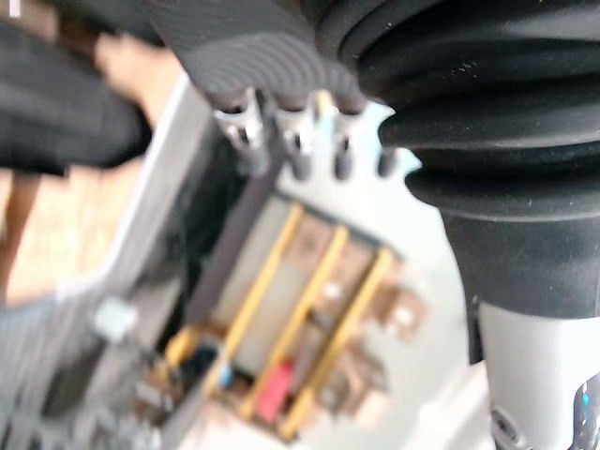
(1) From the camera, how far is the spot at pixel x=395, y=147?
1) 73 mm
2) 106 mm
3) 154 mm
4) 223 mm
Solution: 1
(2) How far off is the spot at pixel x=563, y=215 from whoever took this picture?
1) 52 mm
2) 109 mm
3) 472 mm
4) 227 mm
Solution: 1
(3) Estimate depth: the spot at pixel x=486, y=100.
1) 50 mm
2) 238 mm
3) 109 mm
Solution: 1
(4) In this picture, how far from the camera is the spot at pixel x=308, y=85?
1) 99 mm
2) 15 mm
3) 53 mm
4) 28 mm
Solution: 1
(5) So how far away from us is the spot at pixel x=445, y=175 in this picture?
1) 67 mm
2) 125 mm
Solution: 1
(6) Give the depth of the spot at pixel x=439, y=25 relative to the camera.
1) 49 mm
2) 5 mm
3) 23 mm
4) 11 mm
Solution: 1
